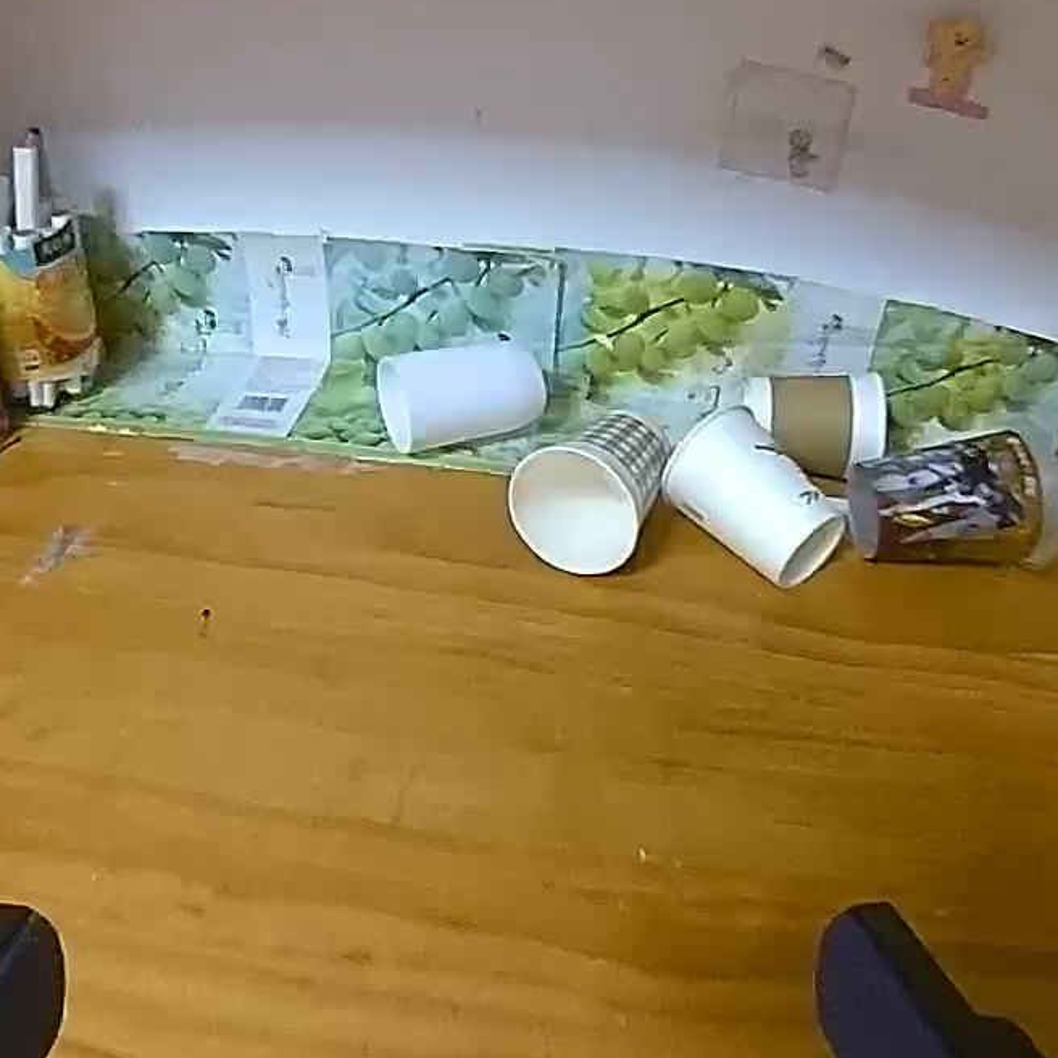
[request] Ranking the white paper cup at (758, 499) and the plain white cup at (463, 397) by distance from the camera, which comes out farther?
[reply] The plain white cup lies farther out.
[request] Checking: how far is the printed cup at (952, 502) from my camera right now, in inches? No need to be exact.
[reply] I'd say 19 in.
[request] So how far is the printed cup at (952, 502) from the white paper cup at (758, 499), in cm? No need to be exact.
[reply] 11 cm or so.
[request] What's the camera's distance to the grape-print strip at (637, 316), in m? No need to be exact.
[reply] 0.60 m or so.
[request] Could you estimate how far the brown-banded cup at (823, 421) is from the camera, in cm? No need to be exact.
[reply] Depth: 54 cm.
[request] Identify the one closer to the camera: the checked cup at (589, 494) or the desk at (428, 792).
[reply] The desk, by the look of it.
